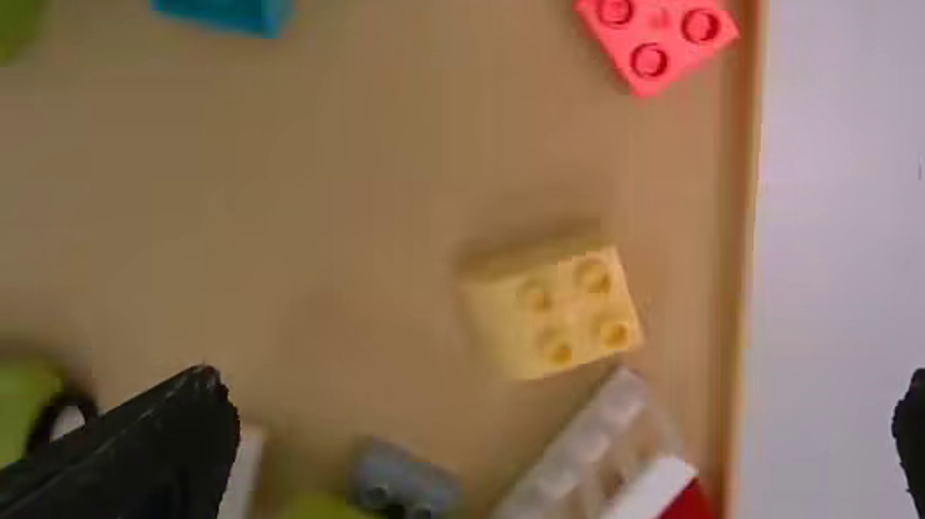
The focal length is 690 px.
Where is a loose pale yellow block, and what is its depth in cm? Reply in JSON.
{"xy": [555, 306], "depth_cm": 19.5}
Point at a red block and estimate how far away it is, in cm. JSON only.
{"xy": [661, 15], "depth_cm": 18.1}
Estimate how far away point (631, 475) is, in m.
0.19
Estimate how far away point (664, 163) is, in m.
0.21
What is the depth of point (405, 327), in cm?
21.5
